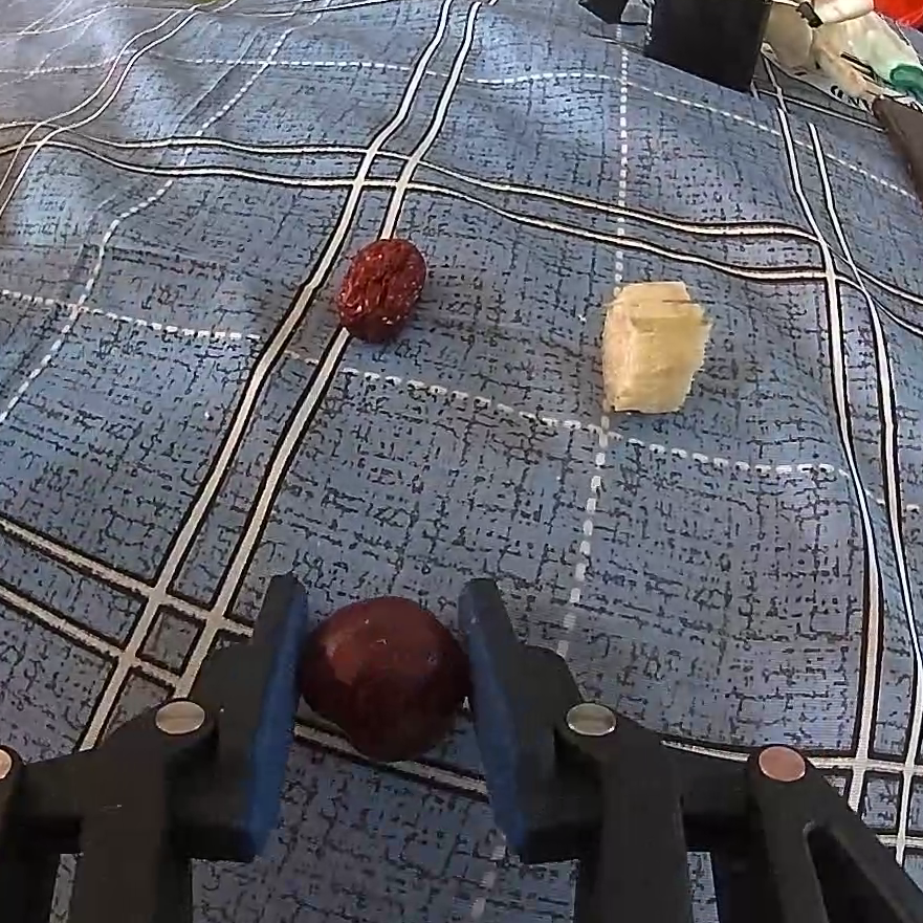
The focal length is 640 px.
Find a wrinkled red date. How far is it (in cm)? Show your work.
Position in the image: (383, 288)
Edge pixels: (344, 272), (415, 304)
Size in the image = √((415 − 344)² + (304 − 272)²) = 78 px
Physical size ≈ 2.0 cm
Distance = focal length × physical size ÷ size in the image = 640 × 2.0 ÷ 78 = 16.4 cm
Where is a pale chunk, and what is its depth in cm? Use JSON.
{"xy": [656, 348], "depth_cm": 13.2}
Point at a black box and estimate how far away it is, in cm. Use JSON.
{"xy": [706, 11], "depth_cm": 20.7}
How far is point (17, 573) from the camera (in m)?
0.135
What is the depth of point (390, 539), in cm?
13.6
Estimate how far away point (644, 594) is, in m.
0.124
